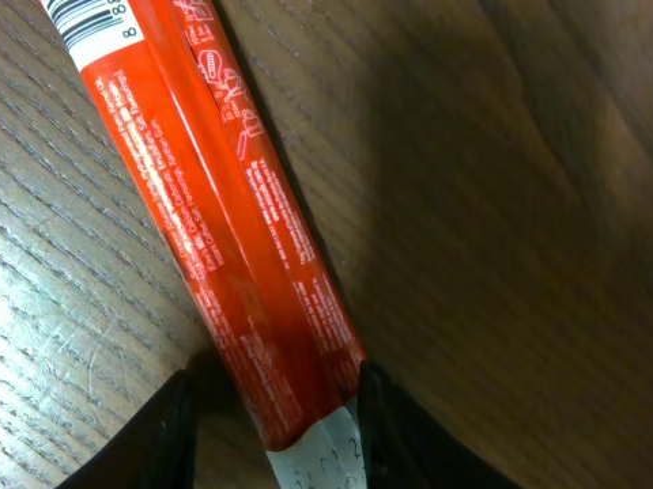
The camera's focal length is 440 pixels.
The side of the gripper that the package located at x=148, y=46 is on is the left.
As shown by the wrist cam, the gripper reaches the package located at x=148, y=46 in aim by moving up.
